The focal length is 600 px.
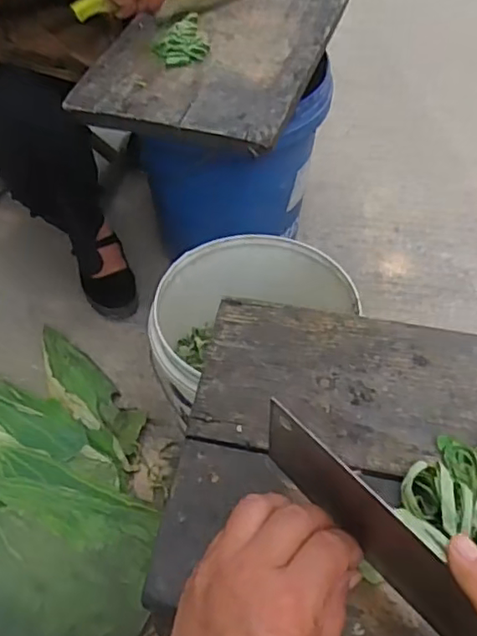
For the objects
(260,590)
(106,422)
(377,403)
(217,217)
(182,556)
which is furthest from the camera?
(217,217)

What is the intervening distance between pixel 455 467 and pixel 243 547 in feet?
0.565

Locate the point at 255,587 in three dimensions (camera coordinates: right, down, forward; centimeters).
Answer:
(0.8, 13.2, 29.7)

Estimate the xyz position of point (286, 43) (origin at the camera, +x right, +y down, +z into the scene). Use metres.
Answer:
(0.072, -0.410, 0.893)

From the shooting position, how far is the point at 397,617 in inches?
14.16

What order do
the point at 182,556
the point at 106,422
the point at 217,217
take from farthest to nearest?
the point at 217,217
the point at 106,422
the point at 182,556

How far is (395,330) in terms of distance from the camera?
48.5 centimetres

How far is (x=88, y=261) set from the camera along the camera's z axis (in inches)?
38.15

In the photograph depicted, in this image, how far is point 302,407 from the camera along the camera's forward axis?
0.440 meters

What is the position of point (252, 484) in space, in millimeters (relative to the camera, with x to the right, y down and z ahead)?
(9, 110, 401)

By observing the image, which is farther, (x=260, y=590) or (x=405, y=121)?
(x=405, y=121)

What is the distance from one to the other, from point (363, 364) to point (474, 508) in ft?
0.426

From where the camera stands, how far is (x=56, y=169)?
0.866m

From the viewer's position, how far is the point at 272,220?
1.061 meters

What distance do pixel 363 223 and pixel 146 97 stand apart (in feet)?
1.955

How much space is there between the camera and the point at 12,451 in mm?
862

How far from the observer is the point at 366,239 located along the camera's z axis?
123.2 centimetres

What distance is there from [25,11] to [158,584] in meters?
0.827

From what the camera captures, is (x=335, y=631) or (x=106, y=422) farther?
(x=106, y=422)

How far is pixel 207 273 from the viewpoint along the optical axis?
83.2 centimetres

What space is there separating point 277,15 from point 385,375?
714 mm

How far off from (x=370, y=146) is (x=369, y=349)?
1.040 metres

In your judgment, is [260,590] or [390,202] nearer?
[260,590]
